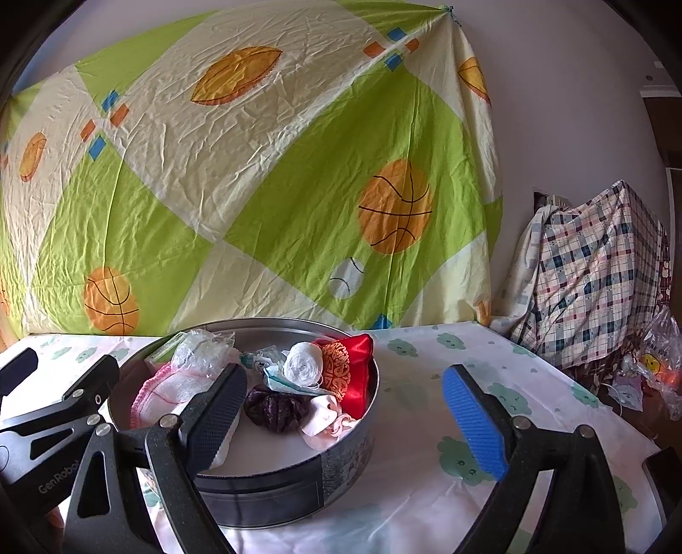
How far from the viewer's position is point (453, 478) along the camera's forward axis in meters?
0.16

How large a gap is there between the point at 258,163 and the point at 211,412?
37.2 centimetres

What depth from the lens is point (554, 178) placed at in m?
0.49

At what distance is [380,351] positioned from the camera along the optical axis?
395mm

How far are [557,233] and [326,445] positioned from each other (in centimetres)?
59.8

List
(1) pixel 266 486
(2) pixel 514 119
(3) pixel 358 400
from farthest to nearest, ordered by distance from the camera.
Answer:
(2) pixel 514 119, (3) pixel 358 400, (1) pixel 266 486

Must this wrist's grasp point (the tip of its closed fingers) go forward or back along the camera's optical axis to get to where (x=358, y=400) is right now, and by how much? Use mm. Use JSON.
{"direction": "forward", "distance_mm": 94}

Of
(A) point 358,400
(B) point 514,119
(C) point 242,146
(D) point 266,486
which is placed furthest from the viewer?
(B) point 514,119

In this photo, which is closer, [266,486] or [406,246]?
[266,486]

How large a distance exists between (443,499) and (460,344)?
0.30 metres

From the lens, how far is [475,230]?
422mm

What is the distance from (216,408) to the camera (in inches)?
3.22

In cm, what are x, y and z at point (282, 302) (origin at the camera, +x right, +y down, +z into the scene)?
(-10.6, 1.6, 44.4)

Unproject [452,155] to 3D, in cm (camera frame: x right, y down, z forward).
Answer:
(19.8, -25.2, 40.2)

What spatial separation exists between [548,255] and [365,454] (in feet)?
1.80

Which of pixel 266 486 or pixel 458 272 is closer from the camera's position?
pixel 266 486

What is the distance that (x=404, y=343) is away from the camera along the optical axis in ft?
1.39

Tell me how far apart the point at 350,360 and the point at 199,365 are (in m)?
0.15

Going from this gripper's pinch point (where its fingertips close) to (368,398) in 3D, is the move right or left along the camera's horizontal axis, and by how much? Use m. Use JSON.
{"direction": "right", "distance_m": 0.021}

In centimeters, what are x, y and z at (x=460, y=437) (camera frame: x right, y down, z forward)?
(11.4, 14.1, 21.0)

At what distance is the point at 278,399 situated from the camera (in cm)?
22.3

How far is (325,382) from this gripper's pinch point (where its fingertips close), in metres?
0.12

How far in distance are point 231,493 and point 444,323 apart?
48.7 cm

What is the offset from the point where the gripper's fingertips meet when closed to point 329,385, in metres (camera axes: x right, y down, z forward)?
(-0.015, 0.051, 0.110)

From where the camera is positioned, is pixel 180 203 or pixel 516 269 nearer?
pixel 180 203

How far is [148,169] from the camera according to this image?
303 mm

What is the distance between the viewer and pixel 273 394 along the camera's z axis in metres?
0.23
